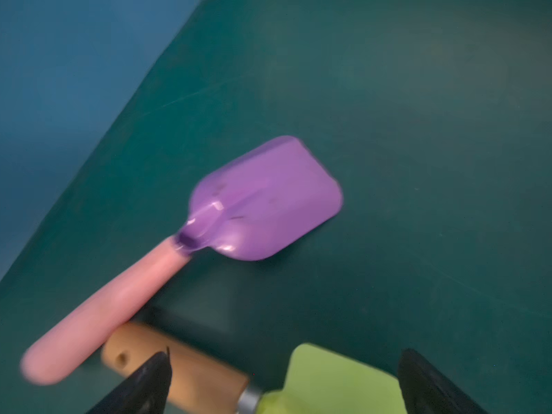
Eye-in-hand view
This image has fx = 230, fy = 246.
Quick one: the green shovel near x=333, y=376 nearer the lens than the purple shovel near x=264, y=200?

yes

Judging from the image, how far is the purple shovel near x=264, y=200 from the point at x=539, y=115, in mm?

188 mm or so.

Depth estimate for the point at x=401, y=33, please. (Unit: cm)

Roughly 20 cm from the viewpoint.

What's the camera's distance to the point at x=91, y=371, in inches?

Maybe 5 in.

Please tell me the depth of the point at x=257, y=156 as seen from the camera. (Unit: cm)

Somewhere near 16 cm.

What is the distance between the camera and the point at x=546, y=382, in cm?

About 10 cm.

